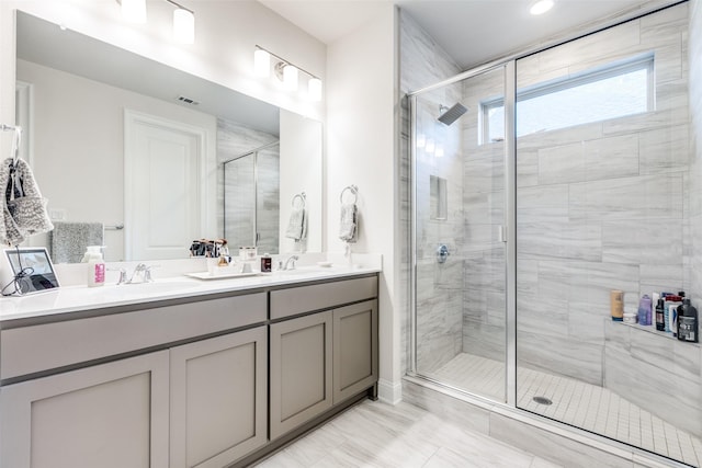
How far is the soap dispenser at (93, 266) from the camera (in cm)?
150.1
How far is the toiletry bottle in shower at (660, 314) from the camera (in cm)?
208.4
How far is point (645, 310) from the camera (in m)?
2.207
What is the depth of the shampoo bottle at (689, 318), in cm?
189.4
